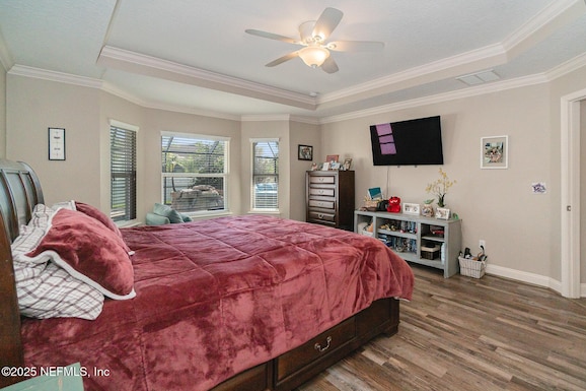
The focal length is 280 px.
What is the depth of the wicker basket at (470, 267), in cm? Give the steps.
Endpoints: (459, 265), (485, 270)
Real size ≈ 35.0 cm
Size in pixels = √((485 - 459)² + (270 - 265)²) = 26 px
Depth = focal length × real size / size in pixels = 280 × 35.0 / 26 = 376.9 cm
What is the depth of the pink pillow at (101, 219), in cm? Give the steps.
Endpoints: (74, 202), (119, 230)
Real size ≈ 37.8 cm
Size in pixels = √((119 - 74)² + (230 - 202)²) = 53 px
Depth = focal length × real size / size in pixels = 280 × 37.8 / 53 = 199.7 cm
